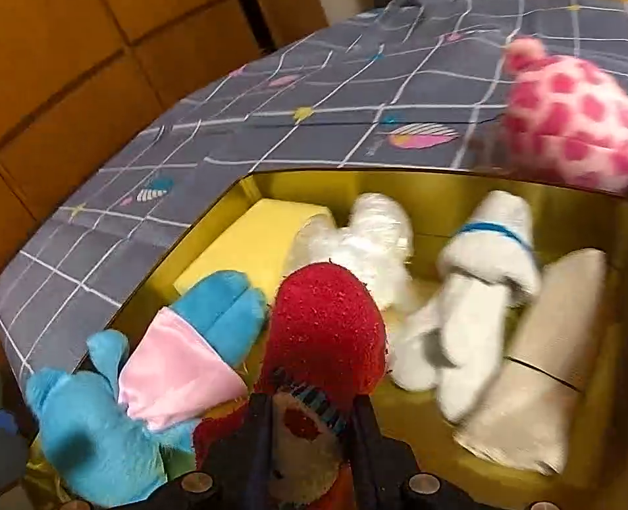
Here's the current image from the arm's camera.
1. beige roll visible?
Yep.
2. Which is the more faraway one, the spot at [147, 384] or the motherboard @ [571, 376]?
I can't find the motherboard in this picture.
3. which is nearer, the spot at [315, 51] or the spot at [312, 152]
The spot at [312, 152].
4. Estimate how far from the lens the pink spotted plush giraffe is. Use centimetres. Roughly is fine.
16 centimeters.
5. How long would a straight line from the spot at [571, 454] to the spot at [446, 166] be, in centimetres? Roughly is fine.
24 centimeters.
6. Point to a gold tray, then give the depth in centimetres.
[614, 464], 11 centimeters
